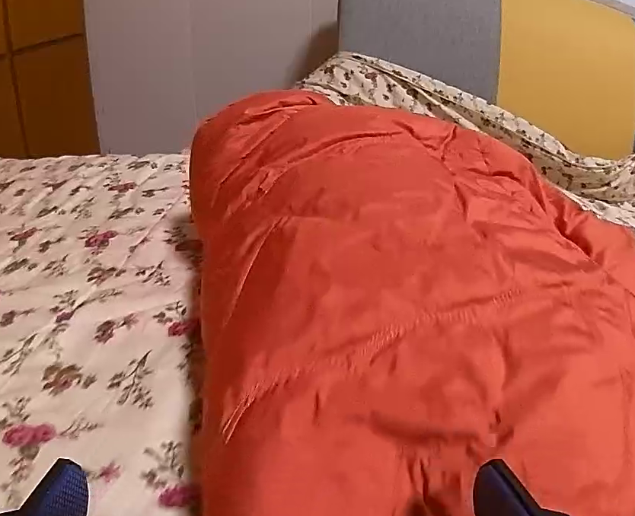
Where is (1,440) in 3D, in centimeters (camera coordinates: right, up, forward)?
(-17.3, -9.4, 20.0)

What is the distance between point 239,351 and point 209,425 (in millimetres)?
30

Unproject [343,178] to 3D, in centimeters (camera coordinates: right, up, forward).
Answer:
(1.4, 4.2, 24.4)

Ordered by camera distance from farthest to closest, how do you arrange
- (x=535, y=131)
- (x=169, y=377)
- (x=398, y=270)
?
(x=535, y=131), (x=169, y=377), (x=398, y=270)

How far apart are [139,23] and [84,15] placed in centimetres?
23.8

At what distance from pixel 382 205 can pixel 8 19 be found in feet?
4.68

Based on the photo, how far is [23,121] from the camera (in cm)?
122.2

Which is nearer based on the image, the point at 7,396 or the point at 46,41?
the point at 7,396

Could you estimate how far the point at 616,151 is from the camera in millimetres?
960

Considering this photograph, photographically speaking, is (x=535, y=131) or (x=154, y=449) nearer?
(x=154, y=449)

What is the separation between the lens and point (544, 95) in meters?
0.97

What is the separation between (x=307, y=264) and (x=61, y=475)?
128 mm

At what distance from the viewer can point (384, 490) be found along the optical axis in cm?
12.1

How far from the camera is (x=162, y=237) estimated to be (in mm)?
388

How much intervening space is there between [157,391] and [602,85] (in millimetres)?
1157

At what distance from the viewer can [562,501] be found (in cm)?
10.8

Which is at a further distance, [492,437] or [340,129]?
[340,129]

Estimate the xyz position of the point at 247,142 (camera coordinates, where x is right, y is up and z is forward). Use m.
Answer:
(-0.047, 0.080, 0.313)

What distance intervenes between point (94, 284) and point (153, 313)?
0.223ft

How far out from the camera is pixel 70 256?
36.4 cm

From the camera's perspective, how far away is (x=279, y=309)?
178 millimetres

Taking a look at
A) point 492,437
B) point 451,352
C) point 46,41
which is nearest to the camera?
point 492,437

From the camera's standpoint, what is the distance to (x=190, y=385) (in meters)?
0.25
